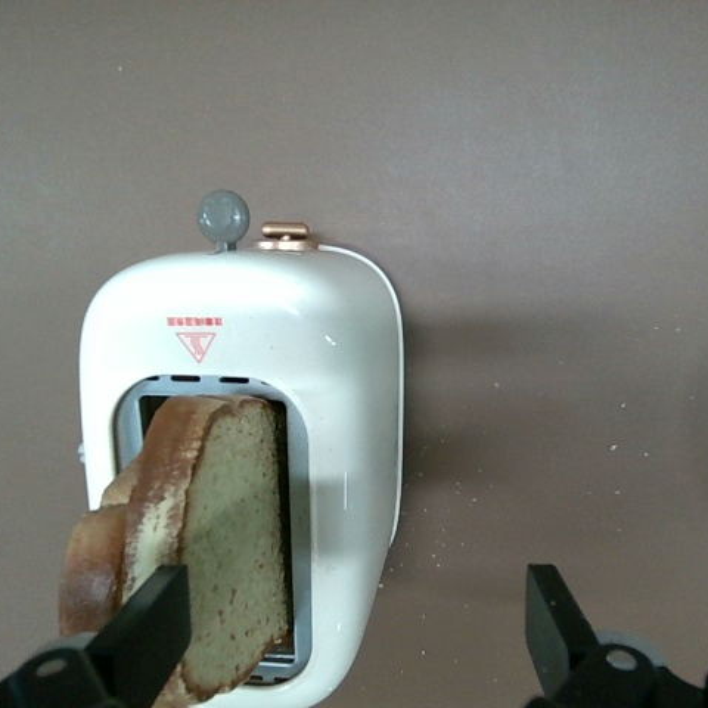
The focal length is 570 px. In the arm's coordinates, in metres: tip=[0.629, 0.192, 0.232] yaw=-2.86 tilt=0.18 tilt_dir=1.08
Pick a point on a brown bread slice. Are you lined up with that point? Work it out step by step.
Brown bread slice: at (199, 547)
Going straight down, the gripper lands at: (423, 375)
Offset right in the image ~ -0.054 m
Offset up in the image ~ -0.001 m
Image right, in the arm's axes = (cos(yaw), sin(yaw)) = (cos(-2.86), sin(-2.86)) = (-0.961, -0.278)
Image up, in the arm's axes = (-sin(yaw), cos(yaw)) = (0.278, -0.961)
Move = offset right * image right + offset up * image up = -0.054 * (-0.961, -0.278) + (-0.001) * (0.278, -0.961) = (0.052, 0.016) m
Goal = tip + move = (0.629, 0.192) + (0.052, 0.016) = (0.681, 0.208) m
Distance to move = sqrt(0.052**2 + 0.016**2) = 0.054 m
Lined up (within 0.02 m)? 0.054 >= 0.02, so no
